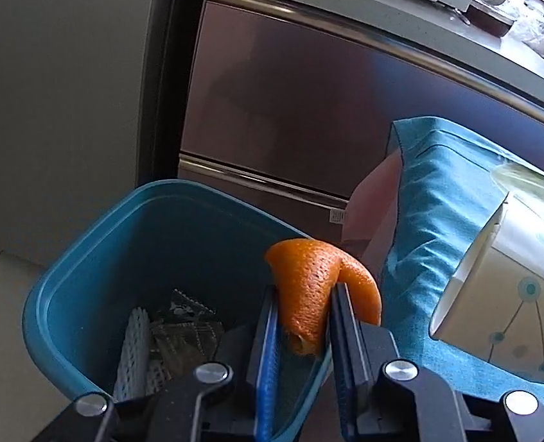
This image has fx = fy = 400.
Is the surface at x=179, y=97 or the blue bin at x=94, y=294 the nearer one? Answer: It looks like the blue bin at x=94, y=294 is nearer.
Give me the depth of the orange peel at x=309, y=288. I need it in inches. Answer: I'd say 4.4in.
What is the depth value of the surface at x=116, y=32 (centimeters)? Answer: Its depth is about 47.4cm.
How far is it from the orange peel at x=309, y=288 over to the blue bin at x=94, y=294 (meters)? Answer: About 0.240m, straight-line.
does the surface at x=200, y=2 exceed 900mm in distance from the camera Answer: No
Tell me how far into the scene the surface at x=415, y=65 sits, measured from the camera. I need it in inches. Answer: Looks like 21.5in.
